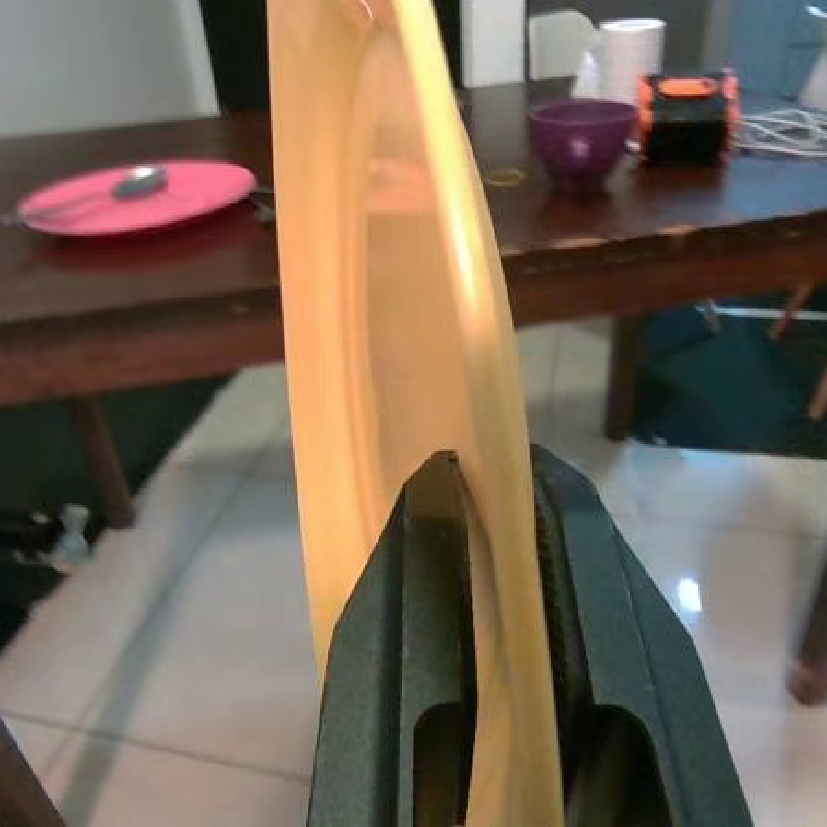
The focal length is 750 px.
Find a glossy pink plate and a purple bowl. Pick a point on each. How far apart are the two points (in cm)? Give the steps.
Glossy pink plate: at (72, 209), depth ≈ 63.7 cm
Purple bowl: at (579, 153), depth ≈ 60.6 cm
Gap across the image ≈ 42.9 cm
Depth gap = 63.7 − 60.6 = 3.1 cm
Straight-line distance = √(gap across the image² + depth gap²) = √(42.9² + 3.1²) = 43.0 cm
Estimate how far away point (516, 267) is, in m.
0.51
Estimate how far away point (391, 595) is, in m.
0.07
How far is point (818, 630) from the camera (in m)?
0.88
